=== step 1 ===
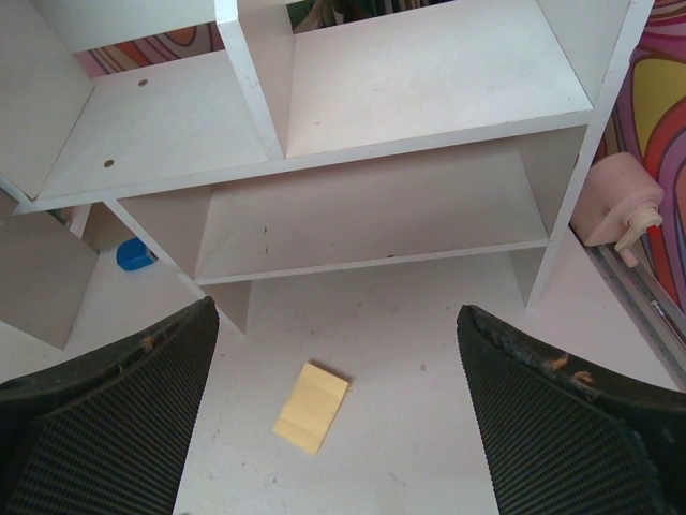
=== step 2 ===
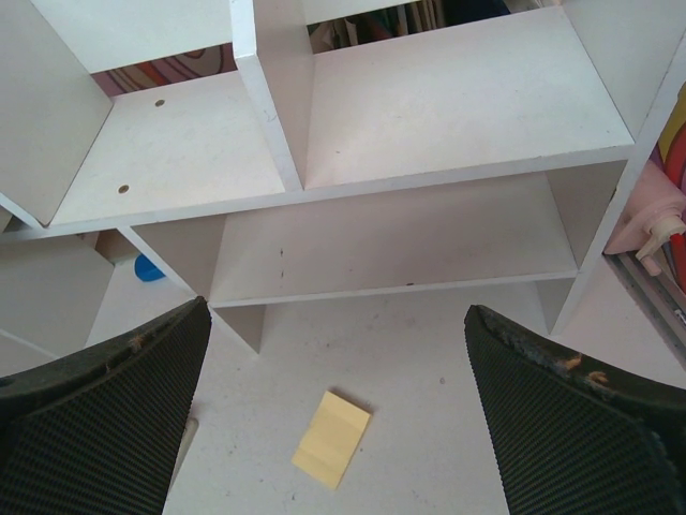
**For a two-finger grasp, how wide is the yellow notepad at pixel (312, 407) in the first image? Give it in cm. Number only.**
5.1

